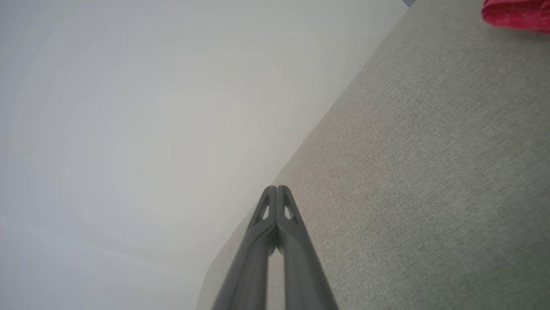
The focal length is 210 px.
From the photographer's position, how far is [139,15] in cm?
38.3

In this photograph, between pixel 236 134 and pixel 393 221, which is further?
pixel 236 134

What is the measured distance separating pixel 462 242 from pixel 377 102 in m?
0.181

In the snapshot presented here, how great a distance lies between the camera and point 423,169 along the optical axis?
6.83 inches

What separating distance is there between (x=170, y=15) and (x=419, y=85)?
17.38 inches

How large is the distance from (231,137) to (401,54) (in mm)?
392

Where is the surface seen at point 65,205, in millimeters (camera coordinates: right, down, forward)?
(-598, 143, 585)

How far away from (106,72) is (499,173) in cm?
58.4

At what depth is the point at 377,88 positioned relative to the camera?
0.917ft

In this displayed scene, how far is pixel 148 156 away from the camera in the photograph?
54.6 cm

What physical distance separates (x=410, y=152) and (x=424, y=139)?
1.5 centimetres

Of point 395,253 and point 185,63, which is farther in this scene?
point 185,63

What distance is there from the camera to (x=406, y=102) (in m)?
0.221

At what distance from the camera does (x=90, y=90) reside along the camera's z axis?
42.3cm

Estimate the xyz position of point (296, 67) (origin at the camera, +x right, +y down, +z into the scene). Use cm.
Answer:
(4.9, -19.6, 47.1)

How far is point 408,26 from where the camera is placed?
28.9 centimetres

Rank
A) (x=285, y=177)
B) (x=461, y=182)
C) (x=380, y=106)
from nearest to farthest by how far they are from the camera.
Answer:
1. (x=461, y=182)
2. (x=380, y=106)
3. (x=285, y=177)

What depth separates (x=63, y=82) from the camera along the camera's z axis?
0.413 meters

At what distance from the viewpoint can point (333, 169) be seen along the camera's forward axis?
0.281 meters

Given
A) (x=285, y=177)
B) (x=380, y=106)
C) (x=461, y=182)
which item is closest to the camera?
(x=461, y=182)

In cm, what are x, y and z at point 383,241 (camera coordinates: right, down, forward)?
(9.3, 7.3, 17.9)

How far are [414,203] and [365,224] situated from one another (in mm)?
49
